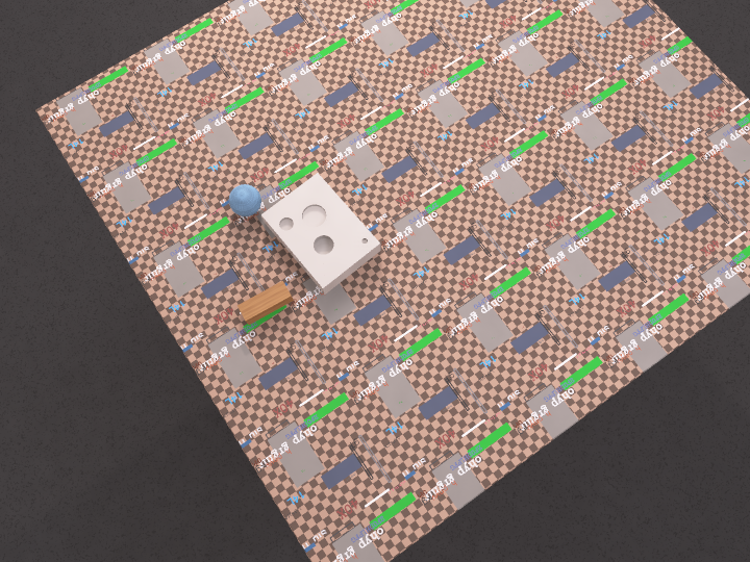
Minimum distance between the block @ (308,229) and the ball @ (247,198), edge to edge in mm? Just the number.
16

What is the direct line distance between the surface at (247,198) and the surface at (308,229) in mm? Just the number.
120

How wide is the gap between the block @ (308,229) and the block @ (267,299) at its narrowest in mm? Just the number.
43

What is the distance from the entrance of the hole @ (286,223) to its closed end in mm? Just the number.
8

